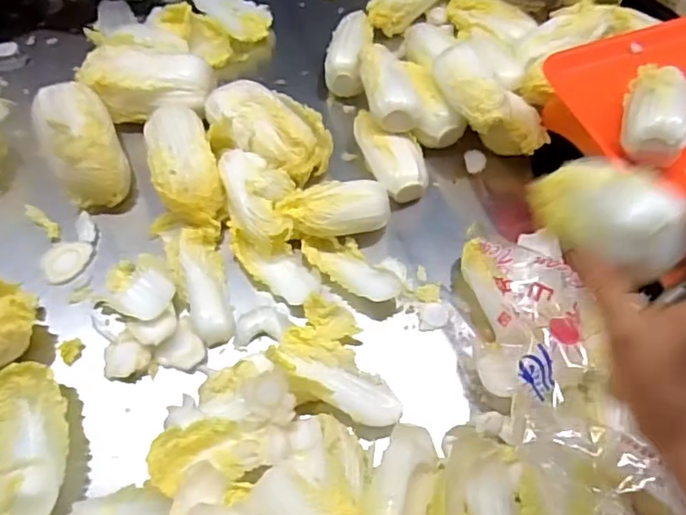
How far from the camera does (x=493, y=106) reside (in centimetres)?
58.0

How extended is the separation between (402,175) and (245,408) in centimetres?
27.1

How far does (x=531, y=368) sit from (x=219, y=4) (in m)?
0.627

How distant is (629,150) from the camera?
1.578 ft

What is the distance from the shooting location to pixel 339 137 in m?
0.724

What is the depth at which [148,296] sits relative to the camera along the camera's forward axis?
0.555 metres

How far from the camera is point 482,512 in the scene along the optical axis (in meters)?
0.437

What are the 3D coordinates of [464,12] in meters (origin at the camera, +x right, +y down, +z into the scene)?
(0.154, -0.307, 0.754)

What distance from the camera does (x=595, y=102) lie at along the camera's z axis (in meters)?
0.532

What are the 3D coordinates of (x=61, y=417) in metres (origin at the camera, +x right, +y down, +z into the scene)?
(-0.230, 0.132, 0.489)

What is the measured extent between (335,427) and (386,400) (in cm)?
5.7

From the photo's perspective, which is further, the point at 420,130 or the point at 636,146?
the point at 420,130

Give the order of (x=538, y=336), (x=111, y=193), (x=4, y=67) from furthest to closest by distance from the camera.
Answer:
(x=4, y=67)
(x=111, y=193)
(x=538, y=336)

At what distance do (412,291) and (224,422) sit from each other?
0.693 feet

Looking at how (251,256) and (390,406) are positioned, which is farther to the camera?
(251,256)

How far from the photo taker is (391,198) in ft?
1.980

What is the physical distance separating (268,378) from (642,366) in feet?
0.968

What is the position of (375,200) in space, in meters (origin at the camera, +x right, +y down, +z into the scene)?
(0.032, -0.054, 0.572)

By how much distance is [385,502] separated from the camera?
41.8cm

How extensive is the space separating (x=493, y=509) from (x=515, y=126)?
14.94 inches

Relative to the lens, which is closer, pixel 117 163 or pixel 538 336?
pixel 538 336

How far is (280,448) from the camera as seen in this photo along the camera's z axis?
0.468 meters

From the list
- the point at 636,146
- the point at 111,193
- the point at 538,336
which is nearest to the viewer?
the point at 538,336
